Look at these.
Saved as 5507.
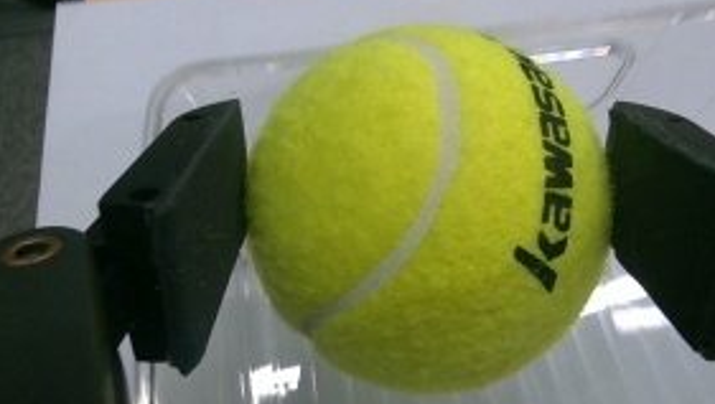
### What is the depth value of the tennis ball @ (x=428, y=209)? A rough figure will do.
67 mm

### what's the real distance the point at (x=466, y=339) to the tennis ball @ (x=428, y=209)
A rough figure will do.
20 mm

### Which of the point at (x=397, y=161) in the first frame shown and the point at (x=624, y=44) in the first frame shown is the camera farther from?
the point at (x=624, y=44) in the first frame shown

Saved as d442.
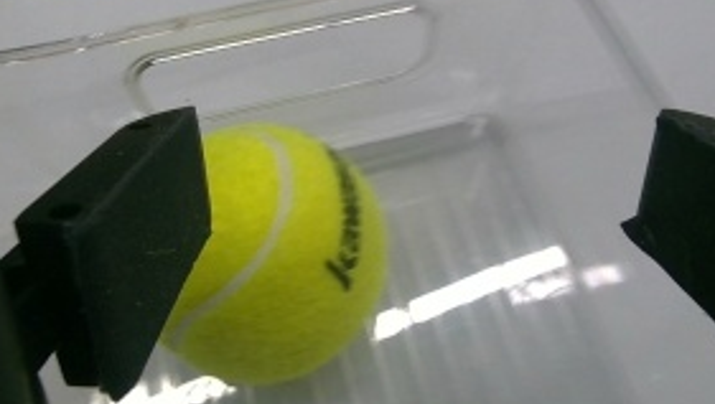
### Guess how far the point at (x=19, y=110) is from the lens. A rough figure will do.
154 mm

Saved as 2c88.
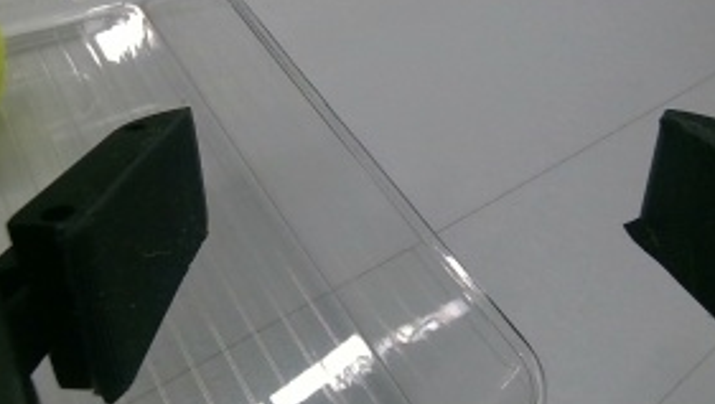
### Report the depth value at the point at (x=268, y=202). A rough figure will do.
213 mm

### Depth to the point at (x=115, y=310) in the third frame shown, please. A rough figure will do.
76 mm

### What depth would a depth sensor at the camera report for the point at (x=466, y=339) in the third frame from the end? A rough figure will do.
73 mm

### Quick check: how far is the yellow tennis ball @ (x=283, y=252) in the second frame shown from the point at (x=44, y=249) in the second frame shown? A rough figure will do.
67 mm

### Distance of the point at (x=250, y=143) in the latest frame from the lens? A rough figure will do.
226 mm

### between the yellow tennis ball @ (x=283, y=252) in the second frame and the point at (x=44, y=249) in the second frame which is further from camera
the yellow tennis ball @ (x=283, y=252) in the second frame

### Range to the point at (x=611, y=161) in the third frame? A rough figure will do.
240 mm

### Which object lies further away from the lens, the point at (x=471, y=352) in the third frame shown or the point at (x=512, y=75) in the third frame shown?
the point at (x=512, y=75) in the third frame shown

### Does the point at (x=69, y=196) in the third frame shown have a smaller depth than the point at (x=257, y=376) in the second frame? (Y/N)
Y

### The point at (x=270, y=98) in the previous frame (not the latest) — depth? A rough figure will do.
211 mm

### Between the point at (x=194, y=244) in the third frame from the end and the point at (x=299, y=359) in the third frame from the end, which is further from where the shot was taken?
the point at (x=299, y=359) in the third frame from the end

